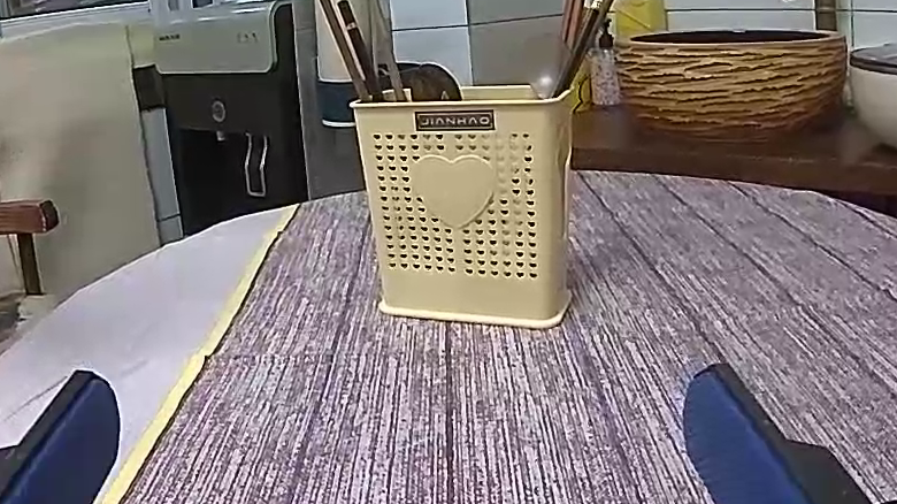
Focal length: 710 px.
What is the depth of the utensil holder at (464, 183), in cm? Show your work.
Real size ≈ 13.3 cm
Edges: (369, 203), (566, 207)
Size in the image = √((566 − 369)² + (207 − 203)²) = 197 px
Distance from the camera = focal length × real size ÷ size in the image = 710 × 13.3 ÷ 197 = 47.9 cm
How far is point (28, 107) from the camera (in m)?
1.043
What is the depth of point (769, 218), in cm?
60.8
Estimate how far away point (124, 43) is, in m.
1.186
